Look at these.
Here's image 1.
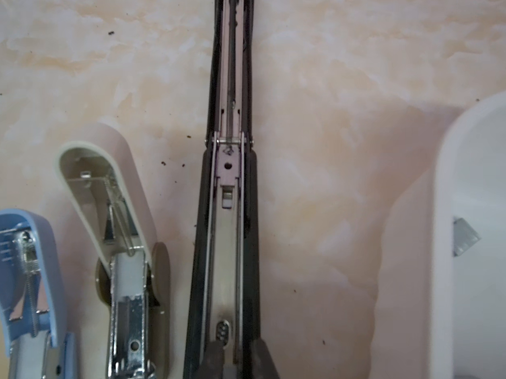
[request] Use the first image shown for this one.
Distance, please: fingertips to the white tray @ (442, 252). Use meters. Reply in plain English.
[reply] Around 0.074 metres, I'd say.
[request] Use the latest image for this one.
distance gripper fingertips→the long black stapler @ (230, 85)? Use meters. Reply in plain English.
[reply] Approximately 0.124 metres.
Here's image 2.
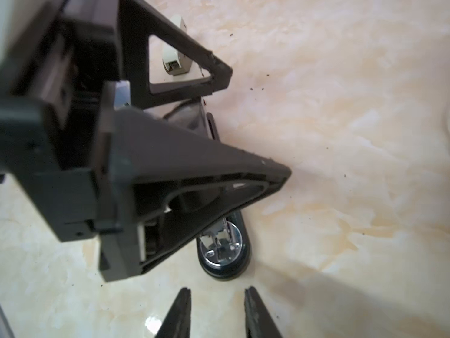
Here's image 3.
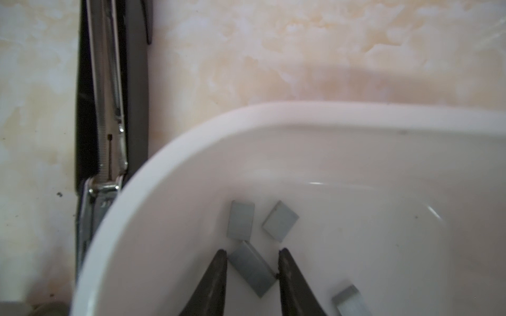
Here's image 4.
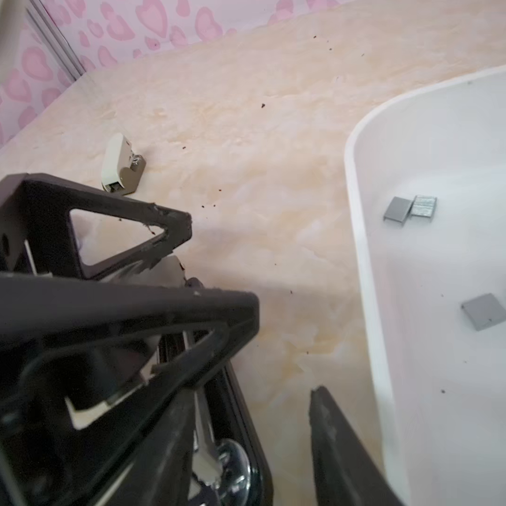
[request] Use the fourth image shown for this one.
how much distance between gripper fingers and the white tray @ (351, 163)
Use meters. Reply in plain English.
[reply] 0.125 metres from the fingertips.
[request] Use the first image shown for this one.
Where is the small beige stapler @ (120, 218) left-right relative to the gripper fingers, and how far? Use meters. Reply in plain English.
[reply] Just about 0.046 metres to the left.
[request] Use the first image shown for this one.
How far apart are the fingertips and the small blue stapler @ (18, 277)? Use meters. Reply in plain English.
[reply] Around 0.104 metres to the small blue stapler @ (18, 277).
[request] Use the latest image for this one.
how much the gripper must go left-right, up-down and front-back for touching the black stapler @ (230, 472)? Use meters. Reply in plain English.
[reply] It's 0.007 metres to the left, 0.065 metres down and 0.016 metres forward.
